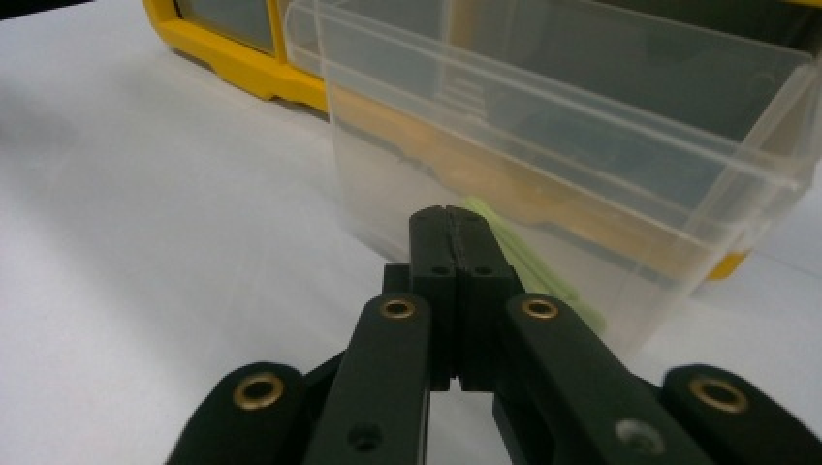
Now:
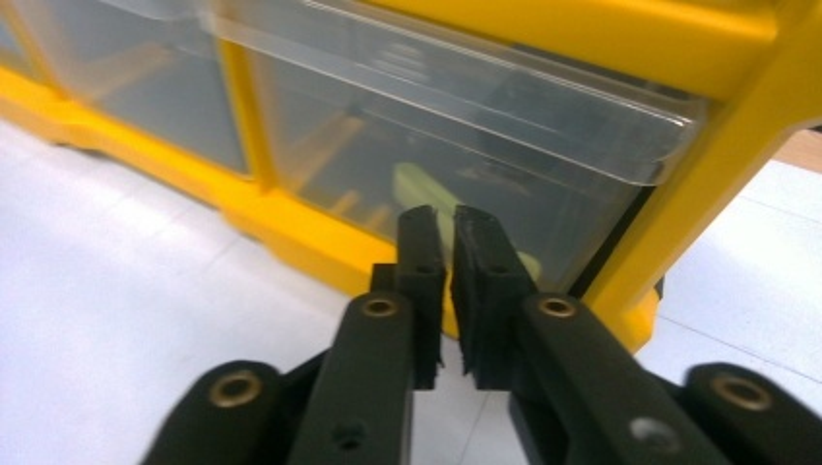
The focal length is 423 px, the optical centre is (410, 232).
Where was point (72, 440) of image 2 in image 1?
[314, 278]
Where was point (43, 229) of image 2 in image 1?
[268, 152]
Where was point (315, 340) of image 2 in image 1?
hidden
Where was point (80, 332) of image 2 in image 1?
[306, 216]
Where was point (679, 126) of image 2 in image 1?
moved
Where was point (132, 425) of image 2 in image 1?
[353, 275]
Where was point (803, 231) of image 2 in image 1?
out of view
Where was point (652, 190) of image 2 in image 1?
moved
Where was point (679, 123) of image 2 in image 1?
moved
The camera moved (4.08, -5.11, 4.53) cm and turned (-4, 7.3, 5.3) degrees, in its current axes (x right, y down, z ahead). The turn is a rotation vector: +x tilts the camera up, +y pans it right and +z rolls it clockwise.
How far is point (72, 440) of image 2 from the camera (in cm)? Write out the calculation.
Match in image 1: (314, 278)
Lens distortion: small
Without the rotation = (314, 278) rotated by (4, -7.3, -5.3) degrees = (260, 261)
Parallax in x = 260 - 72 = 188 px
Pixels from centre = 260 - 410 = -150 px
Depth = (focal length * move right - pixels from centre * move ahead) / parallax = (423 * 4.08 - (-150) * 4.53) / 188 = (1725.84 - (-679.5)) / 188 = 2405.34 / 188 = 12.8 cm
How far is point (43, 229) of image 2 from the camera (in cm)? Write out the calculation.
Match in image 1: (268, 152)
Lens distortion: small
Without the rotation = (268, 152) rotated by (4, -7.3, -5.3) degrees = (193, 133)
Parallax in x = 193 - 43 = 150 px
Pixels from centre = 193 - 410 = -217 px
Depth = (focal length * move right - pixels from centre * move ahead) / parallax = (423 * 4.08 - (-217) * 4.53) / 150 = (1725.84 - (-983.01)) / 150 = 2708.85 / 150 = 18.1 cm
